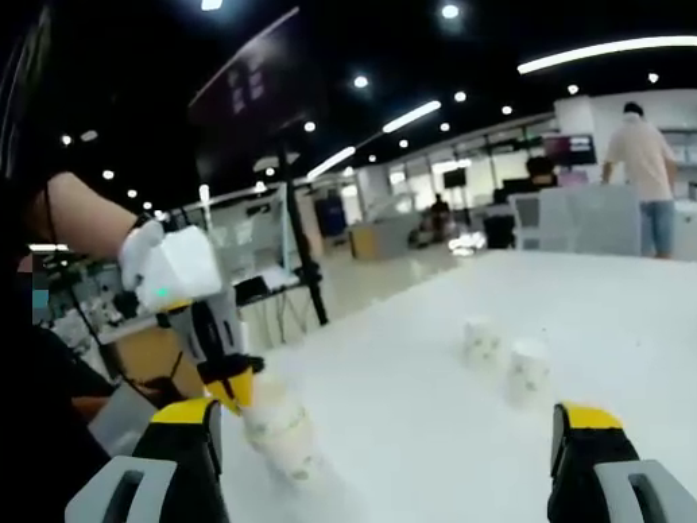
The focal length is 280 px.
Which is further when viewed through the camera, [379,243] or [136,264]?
[379,243]

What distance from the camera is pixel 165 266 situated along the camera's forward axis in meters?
0.19

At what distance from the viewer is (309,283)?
2.950 feet

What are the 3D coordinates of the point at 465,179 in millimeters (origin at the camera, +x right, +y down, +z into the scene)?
(1983, -1441, 4526)

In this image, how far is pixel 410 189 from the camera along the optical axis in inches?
224.50

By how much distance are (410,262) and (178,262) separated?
4913 millimetres

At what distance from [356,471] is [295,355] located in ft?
1.28

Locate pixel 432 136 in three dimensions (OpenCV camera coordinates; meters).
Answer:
(1.661, -2.622, 5.391)

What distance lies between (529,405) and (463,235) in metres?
5.29

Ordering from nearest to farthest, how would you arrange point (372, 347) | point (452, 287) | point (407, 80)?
point (372, 347) → point (452, 287) → point (407, 80)

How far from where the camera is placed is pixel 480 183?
5158mm

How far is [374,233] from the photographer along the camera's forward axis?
17.334ft

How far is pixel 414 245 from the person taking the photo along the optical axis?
546.9 centimetres

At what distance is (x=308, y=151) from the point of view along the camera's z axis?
548.0cm

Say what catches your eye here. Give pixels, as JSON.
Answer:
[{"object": "table", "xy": [639, 356]}]

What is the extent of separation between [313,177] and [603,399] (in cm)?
574.9

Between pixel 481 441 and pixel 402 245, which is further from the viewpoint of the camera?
pixel 402 245

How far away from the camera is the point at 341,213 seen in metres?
5.50
